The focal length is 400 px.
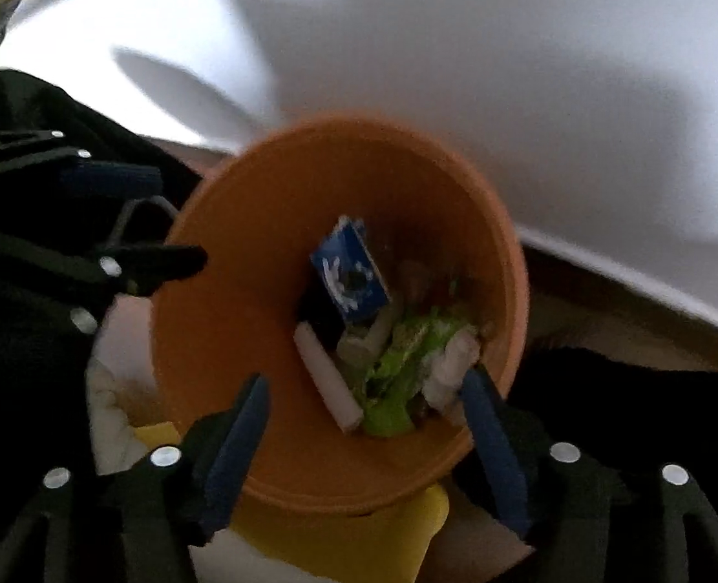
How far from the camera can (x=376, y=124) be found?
0.225 metres

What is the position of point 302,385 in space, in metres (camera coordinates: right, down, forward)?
(-0.053, 0.088, 0.363)

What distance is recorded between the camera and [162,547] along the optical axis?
0.048 meters

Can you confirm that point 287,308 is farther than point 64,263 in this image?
Yes

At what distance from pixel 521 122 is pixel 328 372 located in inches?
10.50

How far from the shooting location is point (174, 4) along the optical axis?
0.207m

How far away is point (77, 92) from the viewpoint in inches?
16.26

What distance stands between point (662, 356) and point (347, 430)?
0.350 metres

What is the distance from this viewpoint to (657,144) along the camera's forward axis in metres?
0.162

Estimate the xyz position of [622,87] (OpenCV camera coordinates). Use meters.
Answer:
(0.129, -0.099, 0.143)

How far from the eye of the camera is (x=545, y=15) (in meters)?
0.130

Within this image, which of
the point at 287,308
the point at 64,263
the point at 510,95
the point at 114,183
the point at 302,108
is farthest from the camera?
the point at 287,308

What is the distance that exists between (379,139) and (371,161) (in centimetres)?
3.0

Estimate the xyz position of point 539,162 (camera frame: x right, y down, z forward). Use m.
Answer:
(0.123, -0.088, 0.241)

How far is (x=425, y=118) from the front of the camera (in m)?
0.255

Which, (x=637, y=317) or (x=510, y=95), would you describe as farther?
(x=637, y=317)

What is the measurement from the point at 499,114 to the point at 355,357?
0.243 m

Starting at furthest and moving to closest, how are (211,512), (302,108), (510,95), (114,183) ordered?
(302,108) > (510,95) > (114,183) > (211,512)

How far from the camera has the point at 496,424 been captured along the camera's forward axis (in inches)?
3.36

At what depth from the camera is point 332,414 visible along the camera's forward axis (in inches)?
13.97

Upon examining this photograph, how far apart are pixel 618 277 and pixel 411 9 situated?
0.989 feet

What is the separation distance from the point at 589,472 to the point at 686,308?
0.374m

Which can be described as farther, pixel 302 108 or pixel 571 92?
pixel 302 108
